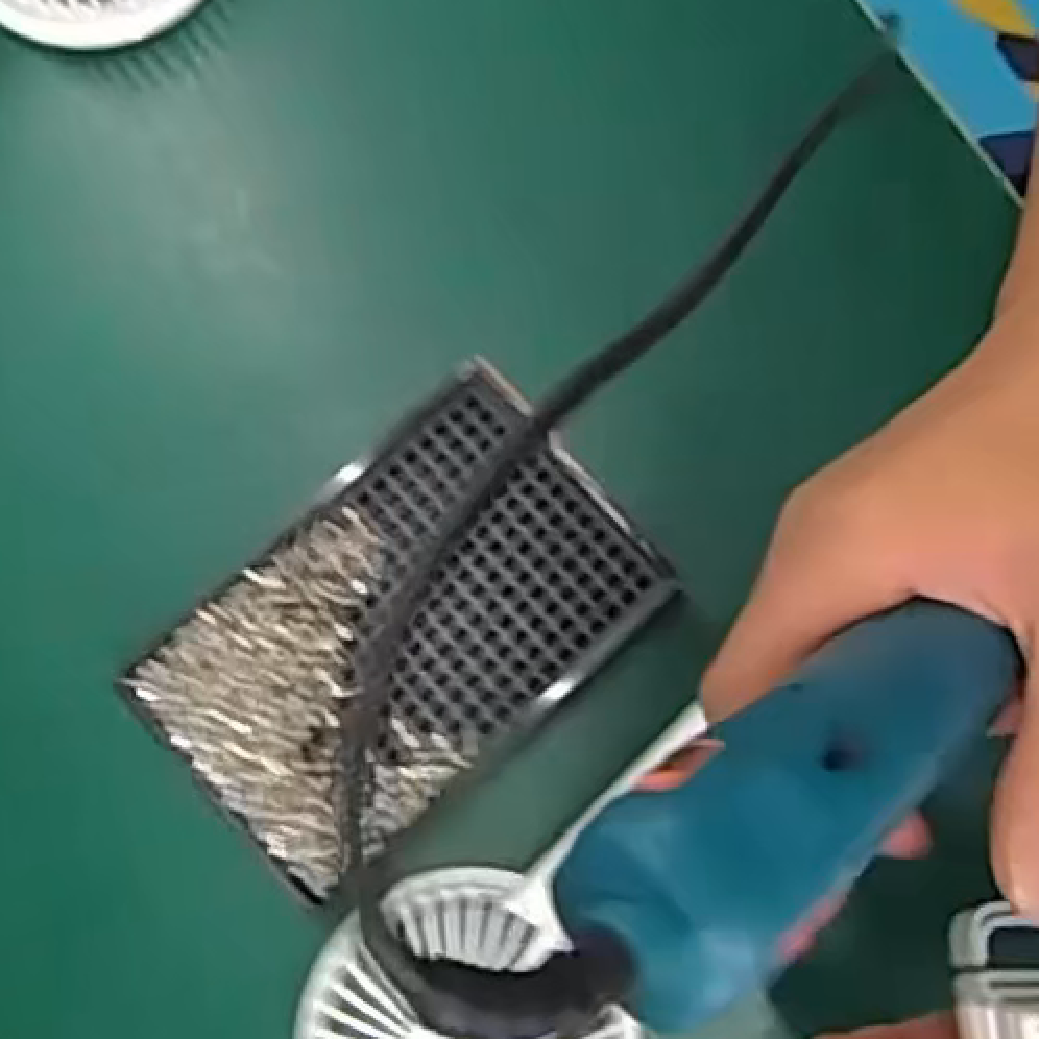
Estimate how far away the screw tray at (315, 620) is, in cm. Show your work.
Edge pixels: (215, 804), (580, 471)
Physical size ≈ 13.8 cm
Apparent size = √((580 − 215)² + (804 − 471)²) = 494 px
Focal length ≈ 1260 px
Depth = focal length × physical size / apparent size = 1260 × 13.8 / 494 = 35.2 cm
